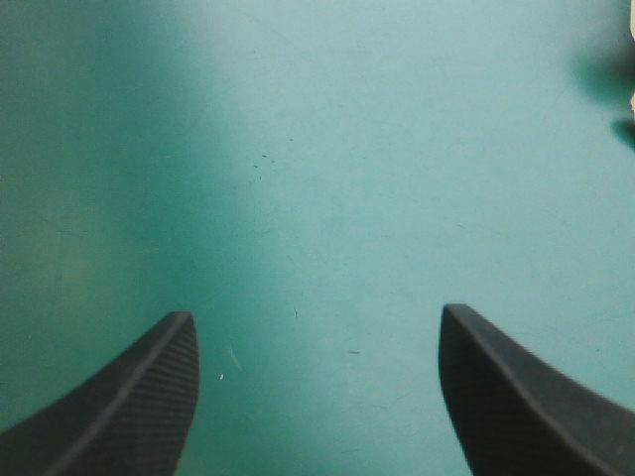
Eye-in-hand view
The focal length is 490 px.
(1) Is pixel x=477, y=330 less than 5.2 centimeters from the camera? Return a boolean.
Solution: false
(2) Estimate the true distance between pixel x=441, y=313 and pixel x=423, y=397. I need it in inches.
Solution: 2.4 inches
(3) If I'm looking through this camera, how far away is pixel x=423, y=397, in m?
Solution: 0.332 meters
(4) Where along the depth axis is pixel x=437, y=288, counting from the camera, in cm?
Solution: 36.7 centimeters
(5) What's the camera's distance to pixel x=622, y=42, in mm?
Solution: 471 millimeters
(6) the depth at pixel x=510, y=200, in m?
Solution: 0.398 meters
